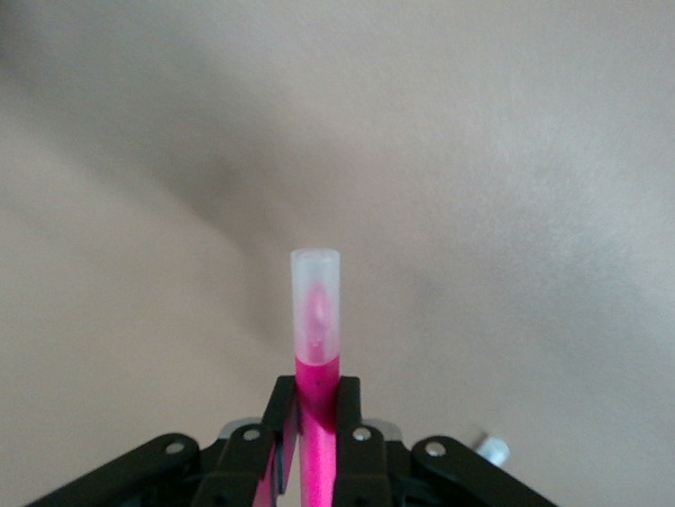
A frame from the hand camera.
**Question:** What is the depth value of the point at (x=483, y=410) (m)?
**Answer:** 0.286 m.

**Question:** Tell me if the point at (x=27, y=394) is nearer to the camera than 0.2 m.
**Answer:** No.

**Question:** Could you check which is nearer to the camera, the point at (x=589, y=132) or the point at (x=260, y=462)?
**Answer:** The point at (x=260, y=462).

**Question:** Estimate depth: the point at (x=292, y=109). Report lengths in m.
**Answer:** 0.214 m.

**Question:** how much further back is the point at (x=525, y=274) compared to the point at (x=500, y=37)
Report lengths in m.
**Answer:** 0.049 m.

